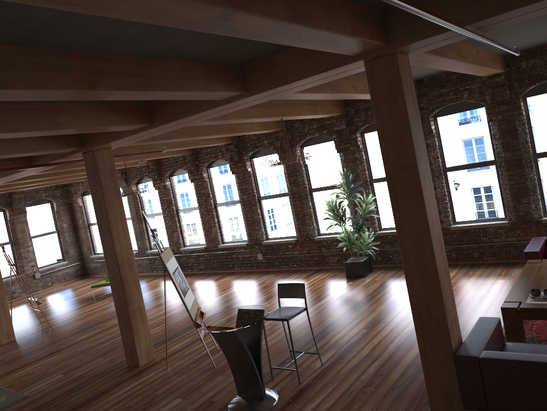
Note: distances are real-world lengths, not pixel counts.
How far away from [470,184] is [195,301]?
5.19m

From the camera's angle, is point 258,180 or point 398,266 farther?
point 258,180

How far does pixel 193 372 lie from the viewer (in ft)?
19.9

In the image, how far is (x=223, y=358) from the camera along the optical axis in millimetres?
6301

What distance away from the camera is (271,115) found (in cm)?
736

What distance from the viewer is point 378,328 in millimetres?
6283

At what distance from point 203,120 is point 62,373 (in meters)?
4.41

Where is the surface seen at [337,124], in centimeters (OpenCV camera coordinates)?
(127, -117, 934)

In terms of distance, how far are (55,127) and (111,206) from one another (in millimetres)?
2221

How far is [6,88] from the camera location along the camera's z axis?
2803 mm

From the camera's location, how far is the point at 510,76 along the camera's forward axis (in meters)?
7.60

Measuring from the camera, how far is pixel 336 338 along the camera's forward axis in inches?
245

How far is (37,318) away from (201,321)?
6.78m

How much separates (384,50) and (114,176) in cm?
440

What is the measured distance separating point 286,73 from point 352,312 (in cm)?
417

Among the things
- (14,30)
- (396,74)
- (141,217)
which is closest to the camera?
(14,30)

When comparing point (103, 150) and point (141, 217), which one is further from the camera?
point (141, 217)

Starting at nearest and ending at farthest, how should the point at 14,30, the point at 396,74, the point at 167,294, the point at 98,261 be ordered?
the point at 14,30 → the point at 396,74 → the point at 167,294 → the point at 98,261

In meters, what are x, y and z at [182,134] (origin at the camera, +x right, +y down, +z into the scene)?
(-1.50, -0.81, 7.83)

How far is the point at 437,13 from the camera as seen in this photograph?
3.49 meters

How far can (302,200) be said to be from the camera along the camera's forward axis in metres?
10.4

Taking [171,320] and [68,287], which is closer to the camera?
[171,320]

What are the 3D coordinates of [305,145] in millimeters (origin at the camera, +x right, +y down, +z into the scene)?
(703, -832, 10295)
